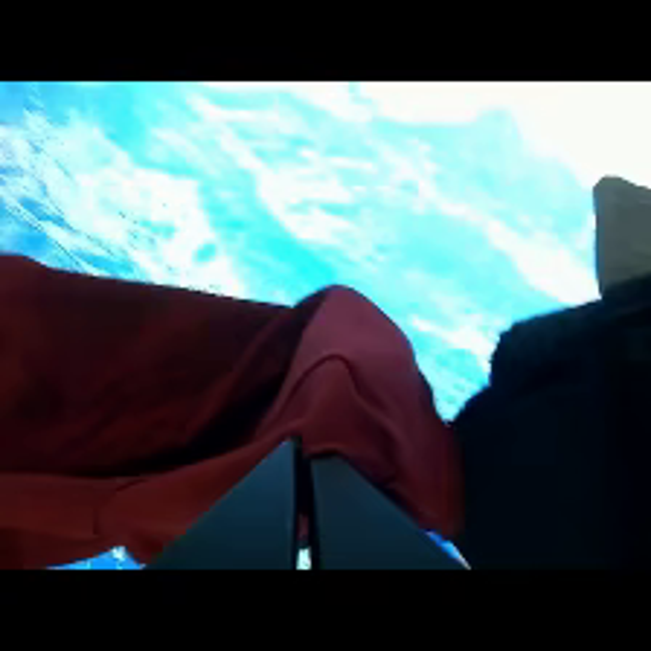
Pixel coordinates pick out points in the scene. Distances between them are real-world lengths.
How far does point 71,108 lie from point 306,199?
23.2cm

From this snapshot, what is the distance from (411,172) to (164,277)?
226 millimetres

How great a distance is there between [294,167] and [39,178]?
23.0cm

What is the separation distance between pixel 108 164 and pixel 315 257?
0.204 metres

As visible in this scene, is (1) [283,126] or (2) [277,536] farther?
(1) [283,126]

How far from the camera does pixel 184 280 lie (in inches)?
22.54

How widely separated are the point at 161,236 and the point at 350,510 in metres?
0.494

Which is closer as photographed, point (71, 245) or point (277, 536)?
point (277, 536)

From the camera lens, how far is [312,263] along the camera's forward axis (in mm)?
558

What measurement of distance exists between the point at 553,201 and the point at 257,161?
0.806 feet

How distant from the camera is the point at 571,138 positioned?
0.540m

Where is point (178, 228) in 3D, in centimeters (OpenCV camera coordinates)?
(-9.0, -11.6, 57.6)

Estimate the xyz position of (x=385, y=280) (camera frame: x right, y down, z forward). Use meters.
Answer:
(0.084, -0.067, 0.548)

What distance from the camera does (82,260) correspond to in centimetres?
58.5

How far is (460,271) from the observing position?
541 mm

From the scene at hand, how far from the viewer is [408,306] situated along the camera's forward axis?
544 millimetres

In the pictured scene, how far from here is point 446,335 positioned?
21.16 inches

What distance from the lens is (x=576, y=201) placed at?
21.01 inches

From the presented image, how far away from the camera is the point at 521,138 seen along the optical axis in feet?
1.785

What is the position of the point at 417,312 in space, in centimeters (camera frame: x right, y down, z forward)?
(10.9, -4.1, 54.2)
